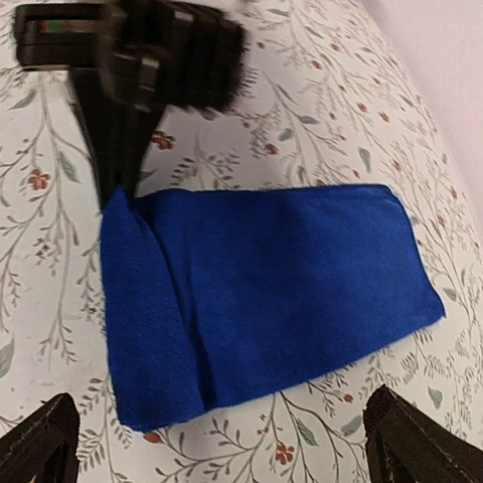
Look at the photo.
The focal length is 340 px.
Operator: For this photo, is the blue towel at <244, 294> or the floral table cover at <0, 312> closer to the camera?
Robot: floral table cover
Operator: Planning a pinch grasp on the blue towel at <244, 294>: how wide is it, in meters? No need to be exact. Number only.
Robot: 0.14
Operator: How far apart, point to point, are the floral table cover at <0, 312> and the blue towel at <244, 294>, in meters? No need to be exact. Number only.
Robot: 0.15
